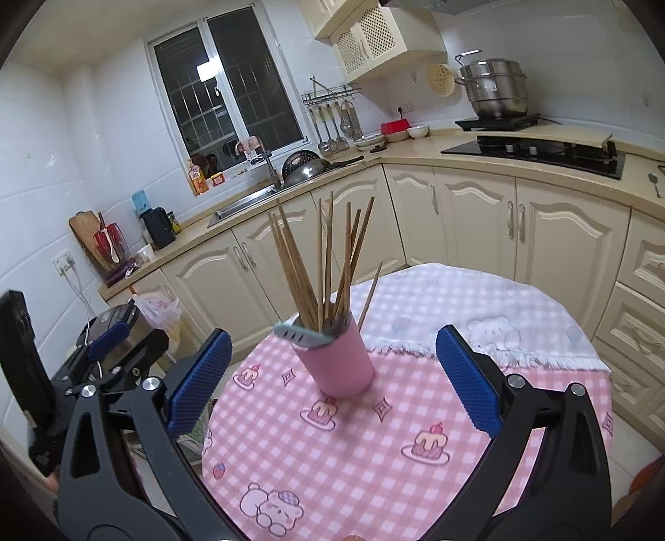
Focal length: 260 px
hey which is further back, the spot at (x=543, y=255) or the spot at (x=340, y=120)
I think the spot at (x=340, y=120).
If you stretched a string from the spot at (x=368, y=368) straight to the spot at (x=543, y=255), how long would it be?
Approximately 726 mm.
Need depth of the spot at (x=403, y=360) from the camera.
327 mm, roughly.
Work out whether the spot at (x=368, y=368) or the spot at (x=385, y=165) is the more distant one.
The spot at (x=385, y=165) sits farther back.
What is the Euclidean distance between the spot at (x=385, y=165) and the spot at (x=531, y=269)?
That's roughly 899 mm.
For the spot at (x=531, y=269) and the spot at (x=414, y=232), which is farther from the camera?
the spot at (x=414, y=232)
